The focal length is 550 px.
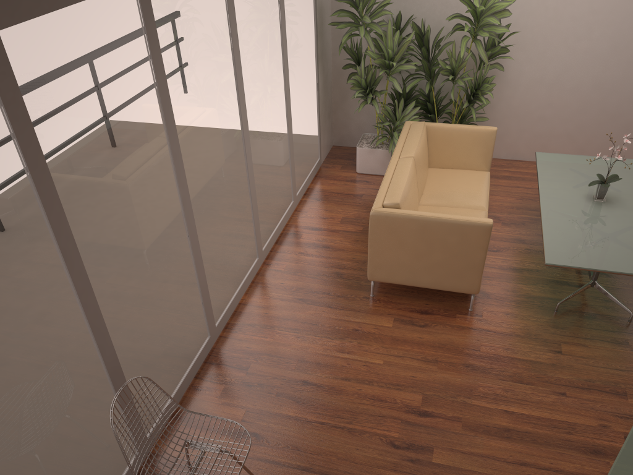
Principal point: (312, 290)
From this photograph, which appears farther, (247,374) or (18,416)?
(247,374)

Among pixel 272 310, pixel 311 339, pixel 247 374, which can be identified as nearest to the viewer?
pixel 247 374

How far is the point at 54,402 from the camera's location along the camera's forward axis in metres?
2.43

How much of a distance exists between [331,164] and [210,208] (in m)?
3.00

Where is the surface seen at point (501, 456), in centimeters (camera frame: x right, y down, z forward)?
(112, 98, 323)

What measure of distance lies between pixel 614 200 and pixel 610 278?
0.64 meters

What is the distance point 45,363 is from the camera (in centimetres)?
234

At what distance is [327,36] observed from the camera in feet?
19.3

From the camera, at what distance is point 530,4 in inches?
211

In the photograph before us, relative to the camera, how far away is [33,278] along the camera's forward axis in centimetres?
220

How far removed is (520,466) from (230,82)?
306 cm

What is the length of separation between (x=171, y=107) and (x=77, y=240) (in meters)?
1.02

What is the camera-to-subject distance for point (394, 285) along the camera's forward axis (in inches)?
179

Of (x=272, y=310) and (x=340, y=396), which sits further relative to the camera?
(x=272, y=310)

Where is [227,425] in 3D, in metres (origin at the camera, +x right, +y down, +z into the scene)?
(-0.54, 0.86, 3.49)

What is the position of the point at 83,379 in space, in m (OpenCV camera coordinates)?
(-1.10, 0.43, 2.61)

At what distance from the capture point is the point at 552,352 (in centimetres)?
388

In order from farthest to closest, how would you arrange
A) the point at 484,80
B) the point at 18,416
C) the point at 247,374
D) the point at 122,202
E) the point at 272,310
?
the point at 484,80 > the point at 272,310 > the point at 247,374 > the point at 122,202 > the point at 18,416

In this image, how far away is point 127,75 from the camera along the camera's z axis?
2.61 metres

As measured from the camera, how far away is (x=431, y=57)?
5893 millimetres

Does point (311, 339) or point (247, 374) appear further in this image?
point (311, 339)

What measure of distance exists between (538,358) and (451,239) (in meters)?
1.03

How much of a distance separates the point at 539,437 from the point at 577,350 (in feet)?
2.89
